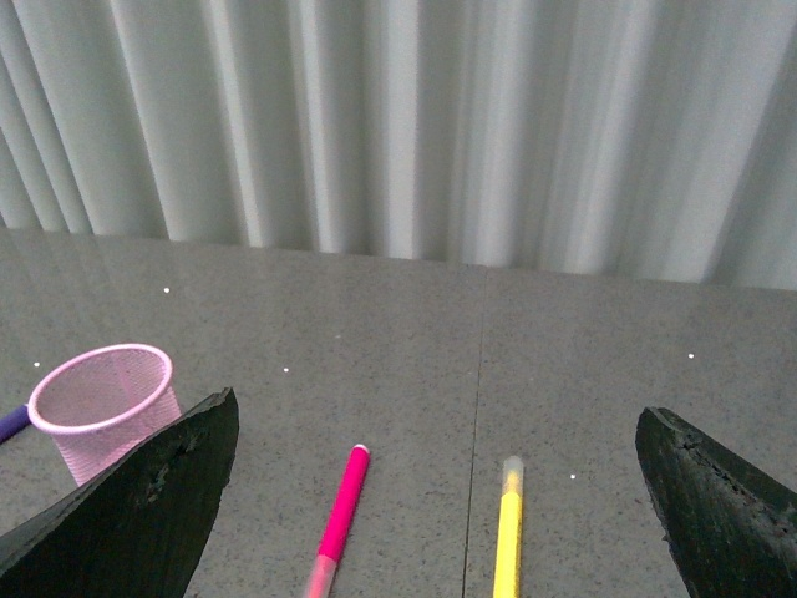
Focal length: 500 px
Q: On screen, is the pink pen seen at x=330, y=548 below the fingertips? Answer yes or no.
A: Yes.
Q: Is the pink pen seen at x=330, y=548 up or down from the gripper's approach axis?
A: down
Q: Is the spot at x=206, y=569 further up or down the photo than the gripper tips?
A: Down.
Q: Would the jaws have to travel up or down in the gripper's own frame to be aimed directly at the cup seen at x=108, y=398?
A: down
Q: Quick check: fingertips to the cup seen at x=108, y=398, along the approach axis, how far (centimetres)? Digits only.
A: 21.6
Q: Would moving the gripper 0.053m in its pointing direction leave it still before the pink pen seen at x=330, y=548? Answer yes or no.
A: Yes.
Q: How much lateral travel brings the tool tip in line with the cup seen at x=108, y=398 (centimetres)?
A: 23.2 to the left
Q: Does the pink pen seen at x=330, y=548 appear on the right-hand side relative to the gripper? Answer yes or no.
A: No.
